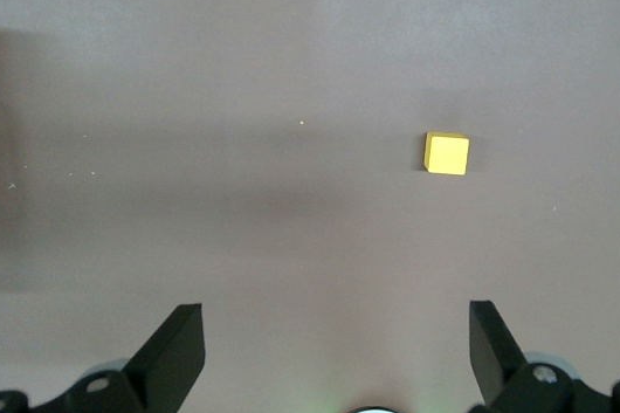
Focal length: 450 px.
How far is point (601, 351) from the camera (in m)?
0.707
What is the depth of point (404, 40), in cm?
62.0
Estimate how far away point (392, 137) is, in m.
0.646
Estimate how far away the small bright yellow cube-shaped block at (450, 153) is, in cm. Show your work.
Physical size: about 5.6 cm
Opposite edges: (425, 151), (467, 155)
Apparent size = sqrt((467 - 425)^2 + (155 - 151)^2) = 42 px
Distance = focal length * physical size / apparent size = 450 * 5.6 / 42 = 60.0 cm
